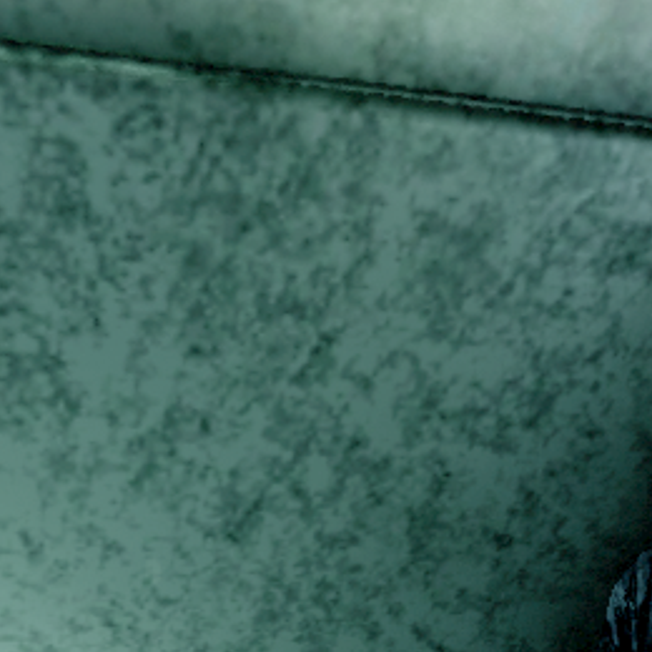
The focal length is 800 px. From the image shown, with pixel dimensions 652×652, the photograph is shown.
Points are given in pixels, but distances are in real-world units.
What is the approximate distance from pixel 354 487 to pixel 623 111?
0.41m

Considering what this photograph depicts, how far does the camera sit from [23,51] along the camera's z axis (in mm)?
517

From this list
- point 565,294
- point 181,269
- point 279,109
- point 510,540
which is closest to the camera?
point 279,109

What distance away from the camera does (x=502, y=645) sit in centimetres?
94

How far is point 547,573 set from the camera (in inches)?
35.2

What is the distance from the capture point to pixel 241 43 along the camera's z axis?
55cm

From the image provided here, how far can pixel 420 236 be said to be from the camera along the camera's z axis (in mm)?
658

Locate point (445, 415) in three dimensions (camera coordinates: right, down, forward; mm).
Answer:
(105, 77, 758)

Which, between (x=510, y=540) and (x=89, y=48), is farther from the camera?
(x=510, y=540)

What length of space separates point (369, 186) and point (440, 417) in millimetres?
242

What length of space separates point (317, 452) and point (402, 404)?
0.09 m

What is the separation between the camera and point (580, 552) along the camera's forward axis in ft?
2.92

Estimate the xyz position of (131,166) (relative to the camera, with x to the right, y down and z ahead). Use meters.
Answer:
(-0.15, -0.12, 0.57)

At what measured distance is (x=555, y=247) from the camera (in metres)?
0.69

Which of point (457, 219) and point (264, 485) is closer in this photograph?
point (457, 219)

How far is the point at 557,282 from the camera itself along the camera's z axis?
71cm

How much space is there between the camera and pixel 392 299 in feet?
2.24

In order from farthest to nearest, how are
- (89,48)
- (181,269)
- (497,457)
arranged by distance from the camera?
(497,457), (181,269), (89,48)

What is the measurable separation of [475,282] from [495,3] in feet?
0.75

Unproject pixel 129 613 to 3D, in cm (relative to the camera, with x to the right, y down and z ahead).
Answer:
(-20, 28, 80)

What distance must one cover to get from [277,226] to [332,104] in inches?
4.1

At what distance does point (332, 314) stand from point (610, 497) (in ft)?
1.24

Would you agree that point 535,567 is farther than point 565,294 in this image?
Yes
